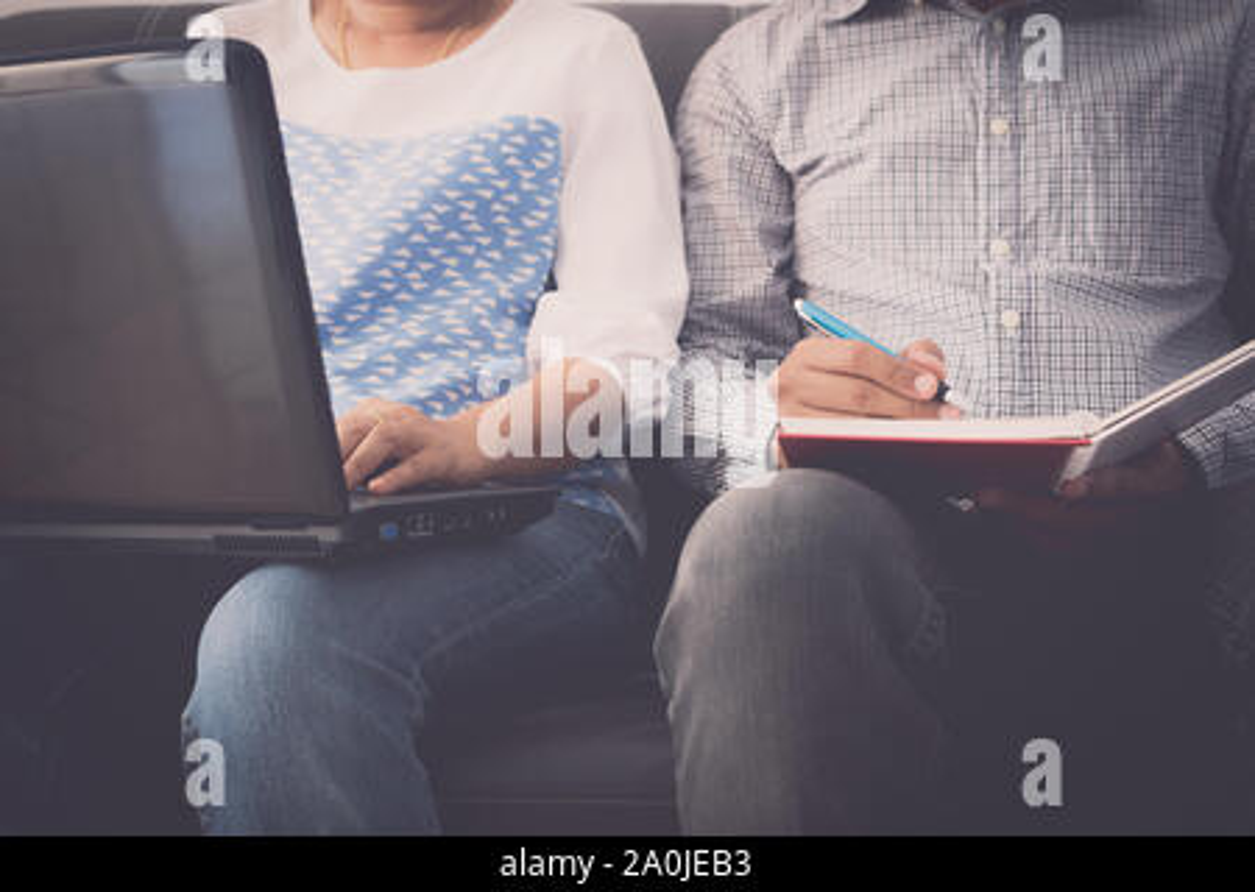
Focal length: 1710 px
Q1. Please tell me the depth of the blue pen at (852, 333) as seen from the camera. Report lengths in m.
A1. 1.171

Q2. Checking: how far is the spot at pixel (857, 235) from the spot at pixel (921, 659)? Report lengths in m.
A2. 0.474

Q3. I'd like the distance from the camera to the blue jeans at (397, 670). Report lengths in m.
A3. 1.099

